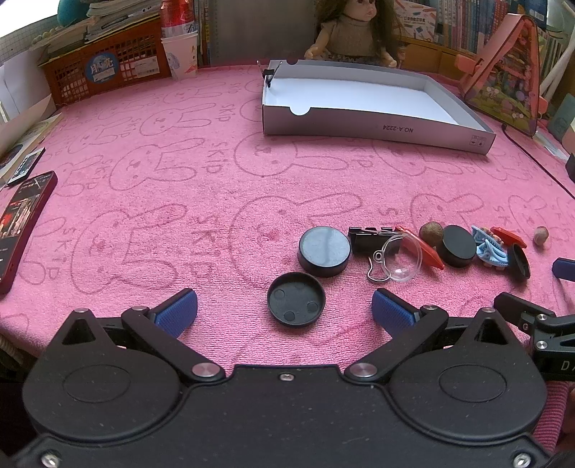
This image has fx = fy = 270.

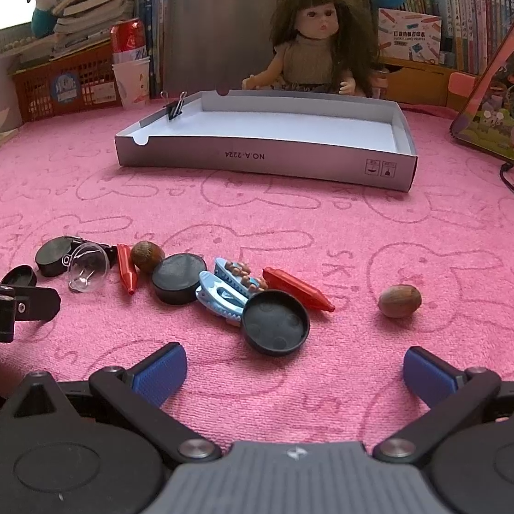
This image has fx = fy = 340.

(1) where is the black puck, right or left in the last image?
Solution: left
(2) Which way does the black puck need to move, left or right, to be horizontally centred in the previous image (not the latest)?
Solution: left
